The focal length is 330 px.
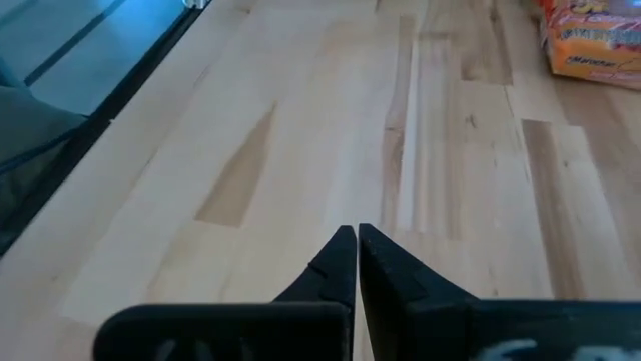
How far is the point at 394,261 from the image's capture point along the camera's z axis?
0.249ft

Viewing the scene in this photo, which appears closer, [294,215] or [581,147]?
[294,215]

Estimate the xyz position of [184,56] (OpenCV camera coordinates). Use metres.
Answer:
(-0.134, -0.118, 0.306)

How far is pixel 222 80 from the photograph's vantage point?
285mm

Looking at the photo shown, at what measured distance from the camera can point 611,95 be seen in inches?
10.47

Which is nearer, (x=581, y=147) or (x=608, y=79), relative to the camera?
(x=581, y=147)

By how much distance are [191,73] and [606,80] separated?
352 millimetres

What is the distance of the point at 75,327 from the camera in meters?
0.169

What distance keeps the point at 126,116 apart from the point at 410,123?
22.6 cm

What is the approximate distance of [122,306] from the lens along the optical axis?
17.6 centimetres

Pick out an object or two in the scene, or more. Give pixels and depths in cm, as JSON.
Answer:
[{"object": "loose red-orange packet", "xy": [591, 40], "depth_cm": 24.7}]

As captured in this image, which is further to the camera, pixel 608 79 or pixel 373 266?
pixel 608 79

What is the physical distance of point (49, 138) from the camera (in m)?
0.235

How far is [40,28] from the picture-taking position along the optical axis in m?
1.910

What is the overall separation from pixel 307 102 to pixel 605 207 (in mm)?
218

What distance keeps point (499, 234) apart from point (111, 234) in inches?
9.41

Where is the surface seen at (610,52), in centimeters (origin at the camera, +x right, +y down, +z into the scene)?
(21.7, -9.8, 24.6)

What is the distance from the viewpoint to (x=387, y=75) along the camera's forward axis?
0.936 ft
